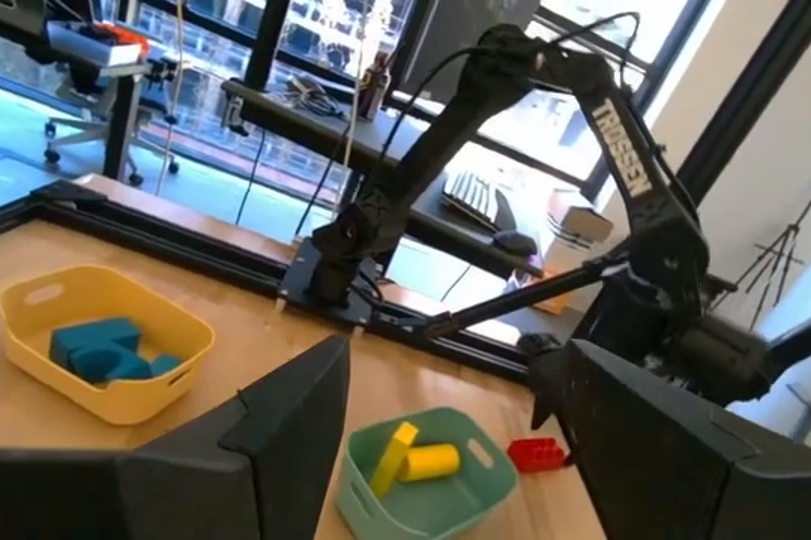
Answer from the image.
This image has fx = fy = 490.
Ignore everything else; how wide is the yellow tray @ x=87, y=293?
Looks like 6.4 in.
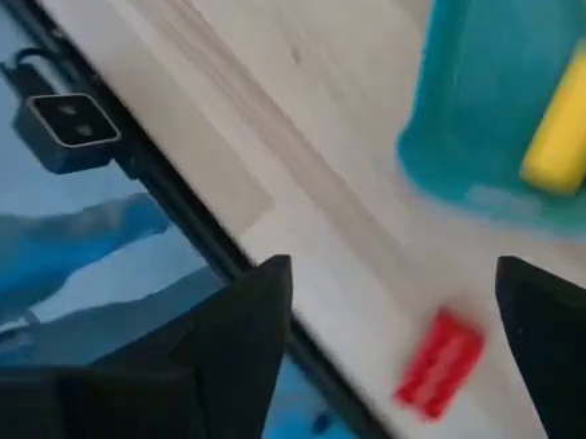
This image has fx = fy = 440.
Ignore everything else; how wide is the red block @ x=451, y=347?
Looks like 1.3 in.
